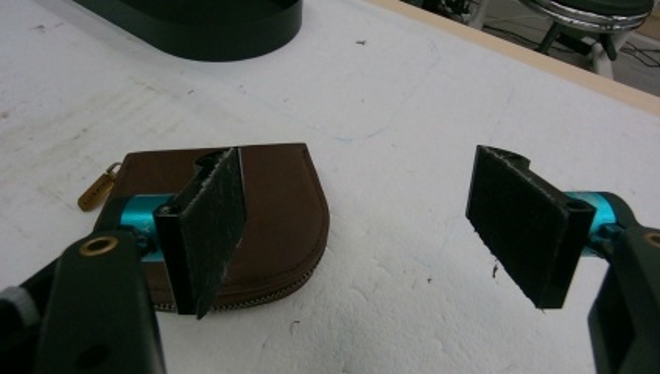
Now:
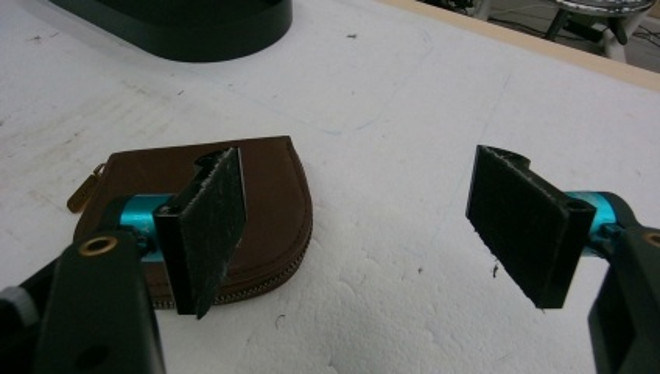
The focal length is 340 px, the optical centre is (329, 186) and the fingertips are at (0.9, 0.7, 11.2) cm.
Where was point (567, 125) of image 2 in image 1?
[567, 142]
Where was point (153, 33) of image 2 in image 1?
[161, 29]
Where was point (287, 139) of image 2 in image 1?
[303, 146]
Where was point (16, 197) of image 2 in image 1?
[24, 192]
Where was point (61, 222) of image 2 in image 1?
[72, 220]
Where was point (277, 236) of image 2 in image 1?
[296, 244]
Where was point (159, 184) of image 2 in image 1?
[176, 186]
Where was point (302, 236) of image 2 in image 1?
[320, 244]
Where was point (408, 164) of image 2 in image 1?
[417, 174]
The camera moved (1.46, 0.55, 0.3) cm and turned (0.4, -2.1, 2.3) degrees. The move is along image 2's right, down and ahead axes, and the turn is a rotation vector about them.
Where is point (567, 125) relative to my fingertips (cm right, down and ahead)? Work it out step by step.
Match in image 1: (567, 142)
Lens distortion: small
With the camera's turn undone = (567, 142) rotated by (-0.4, 2.1, -2.3) degrees = (584, 133)
Parallax in x = 584 − 567 = 17 px
Pixels from centre = 584 − 329 = 255 px
Depth = (focal length × move right − pixels from centre × move ahead) / parallax = (340 × 1.46 − 255 × 0.3) / 17 = (496.4 − 76.5) / 17 = 419.9 / 17 = 24.7 cm
Right of the camera ≈ 17.5 cm
Down from the camera ≈ -4.5 cm
Offset = (right, down, depth) − fingertips = (17.5, -4.5, 24.7) − (0.9, 0.7, 11.2) = (16.6, -5.2, 13.5) cm
Between the fingers? no
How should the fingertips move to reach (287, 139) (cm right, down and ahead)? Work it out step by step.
Match in image 1: (303, 146)
Lens distortion: small
With the camera's turn undone = (303, 146) rotated by (-0.4, 2.1, -2.3) degrees = (314, 149)
Parallax in x = 314 − 287 = 27 px
Pixels from centre = 314 − 329 = -15 px
Depth = (focal length × move right − pixels from centre × move ahead) / parallax = (340 × 1.46 − (-15) × 0.3) / 27 = (496.4 − (-4.5)) / 27 = 500.9 / 27 = 18.6 cm
Right of the camera = (x − centre x) × depth / focal length = (287 − 329) × 18.6 / 340 = -2.3 cm
Down from the camera = (y − centre y) × depth / focal length = (139 − 186) × 18.6 / 340 = -2.6 cm
Offset = (right, down, depth) − fingertips = (-2.3, -2.6, 18.6) − (0.9, 0.7, 11.2) = (-3.2, -3.3, 7.4) cm
Between the fingers? no
